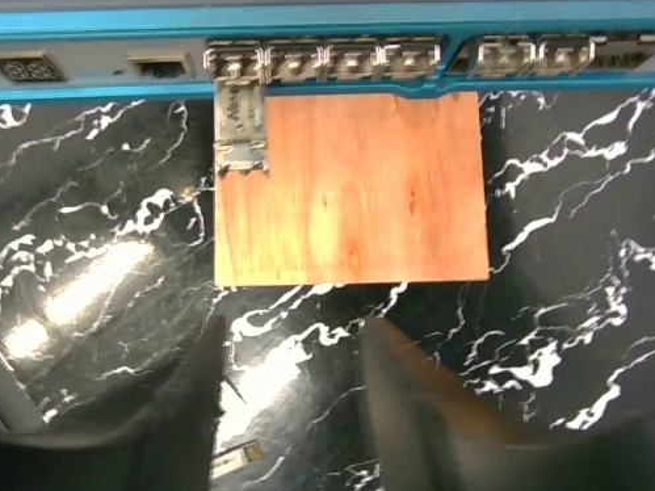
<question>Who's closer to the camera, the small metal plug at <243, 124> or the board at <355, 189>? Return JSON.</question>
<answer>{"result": "small metal plug"}</answer>
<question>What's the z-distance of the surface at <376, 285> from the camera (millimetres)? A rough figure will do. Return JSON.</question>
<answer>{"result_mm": 430}</answer>
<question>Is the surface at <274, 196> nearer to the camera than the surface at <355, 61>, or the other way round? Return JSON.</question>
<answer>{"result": "surface at <355, 61>"}</answer>
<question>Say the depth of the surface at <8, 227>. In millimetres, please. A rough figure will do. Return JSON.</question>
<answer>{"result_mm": 433}</answer>
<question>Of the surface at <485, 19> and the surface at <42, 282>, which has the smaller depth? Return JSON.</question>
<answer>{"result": "surface at <485, 19>"}</answer>
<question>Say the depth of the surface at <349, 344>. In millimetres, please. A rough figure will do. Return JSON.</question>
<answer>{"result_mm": 424}</answer>
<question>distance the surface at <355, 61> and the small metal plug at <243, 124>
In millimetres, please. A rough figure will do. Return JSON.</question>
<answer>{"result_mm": 32}</answer>
